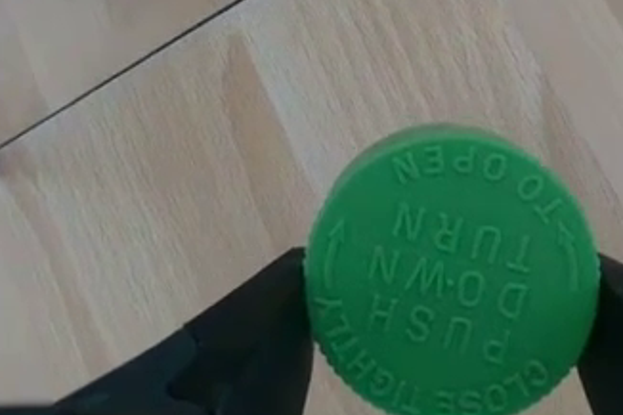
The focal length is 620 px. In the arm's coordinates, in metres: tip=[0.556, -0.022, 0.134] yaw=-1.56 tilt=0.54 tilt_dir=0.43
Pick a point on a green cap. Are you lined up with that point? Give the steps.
Green cap: at (451, 257)
Where the gripper would land: (447, 276)
Gap right in the image ≈ 0.004 m
Gap up in the image ≈ 0.003 m
Image right, in the arm's axes = (cos(yaw), sin(yaw)) = (cos(-1.56), sin(-1.56)) = (0.011, -1.000)
Image up, in the arm's axes = (-sin(yaw), cos(yaw)) = (1.000, 0.011)
Move = gap right × image right + gap up × image up = 0.004 × (0.011, -1.000) + 0.003 × (1.000, 0.011) = (0.003, -0.004) m
New position = tip + move = (0.556, -0.022) + (0.003, -0.004) = (0.559, -0.026) m
Distance to move = √(0.003² + (-0.004)²) = 0.005 m
Lined up (within 0.02 m)? 0.005 < 0.02, so yes
